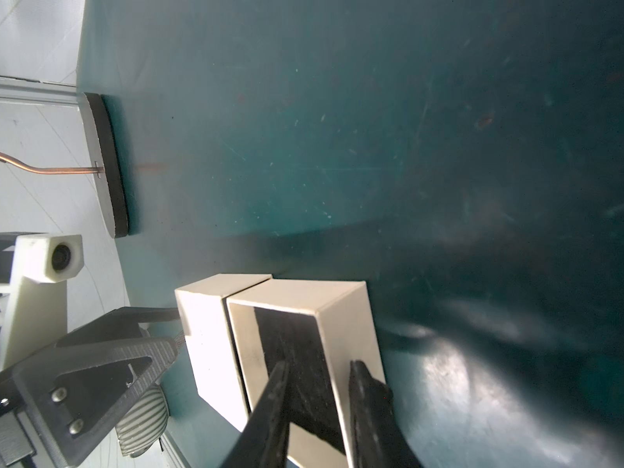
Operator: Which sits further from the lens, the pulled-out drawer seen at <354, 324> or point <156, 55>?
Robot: point <156, 55>
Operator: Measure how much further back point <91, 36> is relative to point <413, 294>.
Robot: 12 in
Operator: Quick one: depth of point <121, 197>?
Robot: 17 in
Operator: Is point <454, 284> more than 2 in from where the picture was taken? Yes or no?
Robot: yes
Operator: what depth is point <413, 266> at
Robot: 4 in
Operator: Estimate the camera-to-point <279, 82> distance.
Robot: 5 in
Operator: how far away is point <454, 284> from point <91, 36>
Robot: 24 in
